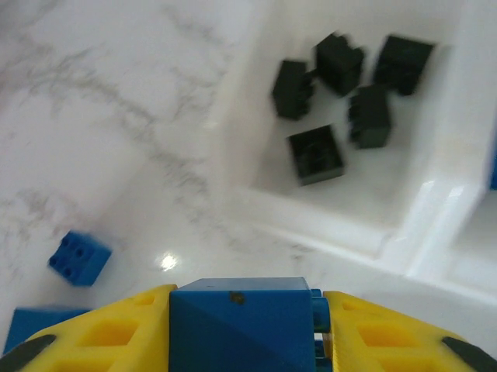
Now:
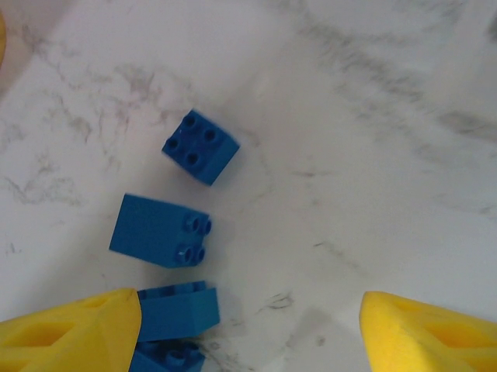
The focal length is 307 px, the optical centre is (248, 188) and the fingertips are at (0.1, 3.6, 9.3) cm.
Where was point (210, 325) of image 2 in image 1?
out of view
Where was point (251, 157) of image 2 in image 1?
[121, 259]
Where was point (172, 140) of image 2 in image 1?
[53, 258]
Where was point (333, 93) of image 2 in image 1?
[174, 204]
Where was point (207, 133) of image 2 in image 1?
[78, 251]
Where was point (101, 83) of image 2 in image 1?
[6, 207]
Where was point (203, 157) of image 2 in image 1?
[76, 270]
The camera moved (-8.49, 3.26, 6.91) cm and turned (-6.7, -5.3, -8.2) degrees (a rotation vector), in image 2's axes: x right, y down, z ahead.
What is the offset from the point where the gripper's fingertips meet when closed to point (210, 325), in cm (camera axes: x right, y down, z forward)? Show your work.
Match in image 1: out of view, so can't triangulate
Estimated depth ≈ 15.6 cm
Right of the camera = (x - centre x) × depth / focal length = (210 - 248) × 15.6 / 307 = -1.9 cm
Down from the camera = (y - centre y) × depth / focal length = (325 - 188) × 15.6 / 307 = 7.0 cm
From the fingertips = (right, down, depth) - fingertips = (-1.9, 7.0, 15.6) - (0.1, 3.6, 9.3) = (-2.0, 3.4, 6.3) cm
Between the fingers? no
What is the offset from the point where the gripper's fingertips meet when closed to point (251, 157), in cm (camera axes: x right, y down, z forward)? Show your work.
Match in image 1: (121, 259)
Lens distortion: small
With the camera's turn undone = (121, 259) rotated by (6.7, 5.3, 8.2) degrees = (149, 205)
Parallax in x = 149 - 251 = -102 px
Pixels from centre = 149 - 248 = -99 px
Depth = (focal length × move right - pixels from centre × move ahead) / parallax = (307 × (-8.49) - (-99) × 6.91) / (-102) = (-2606.43 - (-684.09)) / (-102) = -1922.34 / (-102) = 18.8 cm
Right of the camera = (x - centre x) × depth / focal length = (251 - 248) × 18.8 / 307 = 0.2 cm
Down from the camera = (y - centre y) × depth / focal length = (157 - 188) × 18.8 / 307 = -1.9 cm
From the fingertips = (right, down, depth) - fingertips = (0.2, -1.9, 18.8) - (0.1, 3.6, 9.3) = (0.1, -5.5, 9.5) cm
Between the fingers? no
